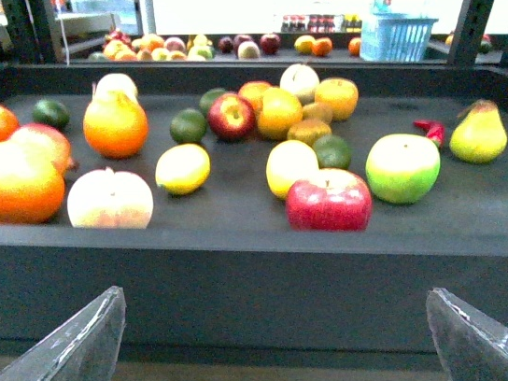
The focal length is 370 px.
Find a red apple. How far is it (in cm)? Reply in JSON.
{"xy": [329, 200], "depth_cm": 34.9}
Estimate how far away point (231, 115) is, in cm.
61.6
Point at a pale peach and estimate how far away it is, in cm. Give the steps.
Location: (110, 200)
Edge pixels: (67, 197), (152, 197)
Size in pixels = 152 - 67 = 85 px
Real size ≈ 8.1 cm
Depth = focal length · real size / size in pixels = 370 · 8.1 / 85 = 35.3 cm
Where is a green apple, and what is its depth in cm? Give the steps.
Location: (402, 168)
Edge pixels: (365, 169), (440, 169)
Size in pixels = 440 - 365 = 75 px
Real size ≈ 8.5 cm
Depth = focal length · real size / size in pixels = 370 · 8.5 / 75 = 41.9 cm
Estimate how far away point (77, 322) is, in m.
0.081
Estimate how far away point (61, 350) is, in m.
0.073
